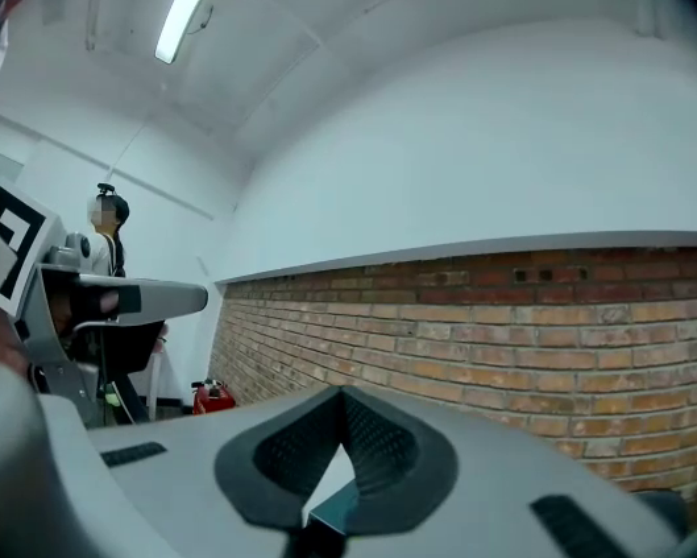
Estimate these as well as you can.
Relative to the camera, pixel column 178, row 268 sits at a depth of 159.0 centimeters.
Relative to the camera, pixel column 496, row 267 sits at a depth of 52.4 centimeters.
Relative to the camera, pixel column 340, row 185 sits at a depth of 89.2 centimeters.
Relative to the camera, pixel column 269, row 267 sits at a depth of 107.3 centimeters.
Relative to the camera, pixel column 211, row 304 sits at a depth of 178.6 centimeters.
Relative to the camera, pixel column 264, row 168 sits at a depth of 190.4 centimeters.
